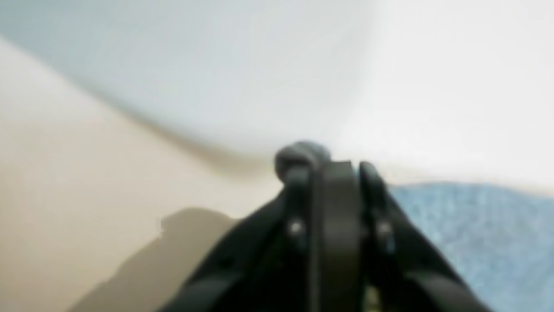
The surface at (233, 84) — depth? -> About 182 mm
Between the surface at (233, 84) and the surface at (403, 80), what's the distance? -> About 71 mm
Depth check: which is nearer the camera, the surface at (477, 75) or the surface at (205, 249)? -> The surface at (205, 249)
Tell me how far into the scene the surface at (7, 131) sits, measured from the camera. -> About 164 mm
Please tell me the depth of the surface at (254, 184) as seen from the camera. -> About 172 mm
Depth of the surface at (403, 80) from the viewer? -> About 195 mm
From the surface at (392, 93), how far is the surface at (7, 131)? -> About 140 mm
